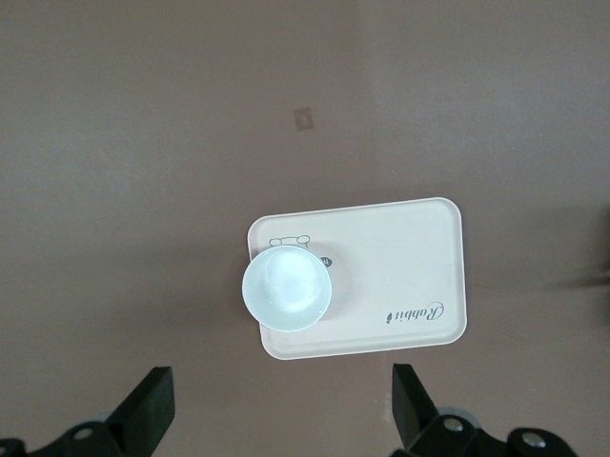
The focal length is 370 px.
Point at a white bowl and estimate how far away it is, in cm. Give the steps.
Location: (287, 289)
Opposite edges: (242, 288), (331, 288)
Span in pixels = 331 − 242 = 89 px
Physical span ≈ 11.8 cm
Depth = focal length × physical span ÷ span in pixels = 370 × 11.8 ÷ 89 = 49.1 cm
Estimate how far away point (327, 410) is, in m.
0.573
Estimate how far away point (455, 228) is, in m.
0.526
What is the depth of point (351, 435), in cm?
57.8
